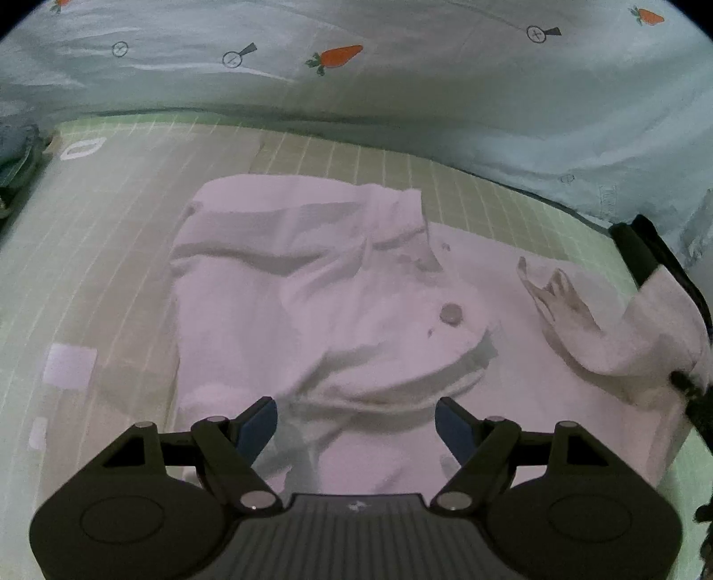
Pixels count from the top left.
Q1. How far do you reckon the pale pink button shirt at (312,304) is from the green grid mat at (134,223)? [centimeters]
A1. Looks like 22.7 centimetres.

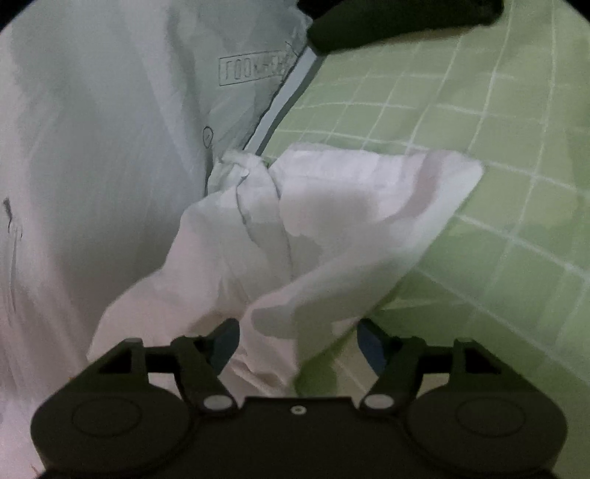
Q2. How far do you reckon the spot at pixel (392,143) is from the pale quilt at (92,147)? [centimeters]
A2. Looks like 29.9 centimetres.

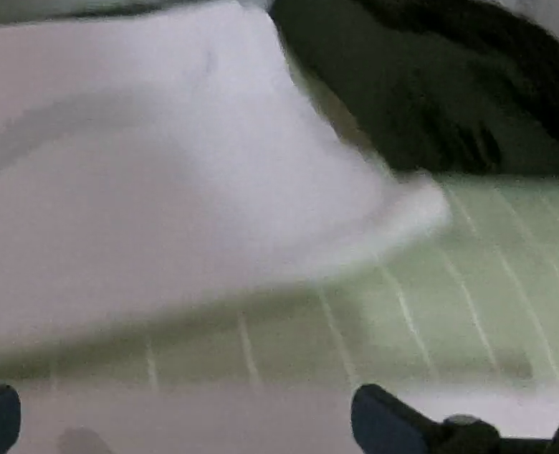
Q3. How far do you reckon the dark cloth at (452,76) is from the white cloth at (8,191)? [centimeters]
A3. Looks like 27.1 centimetres.

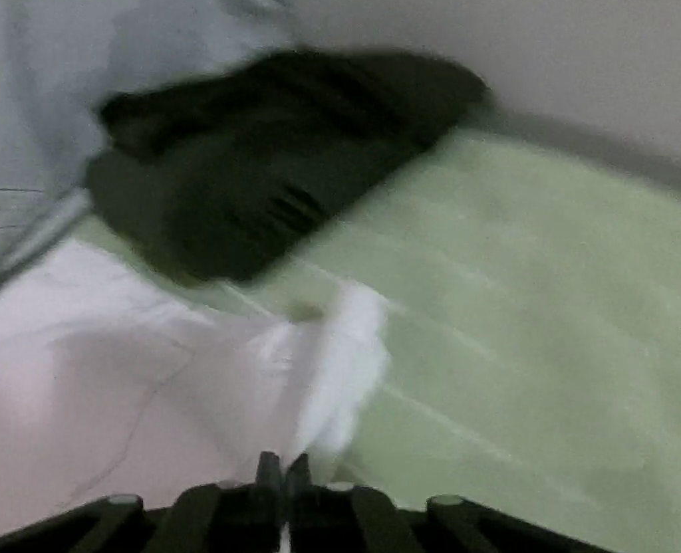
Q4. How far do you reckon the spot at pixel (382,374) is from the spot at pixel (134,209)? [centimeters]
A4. Looks like 16.0 centimetres.

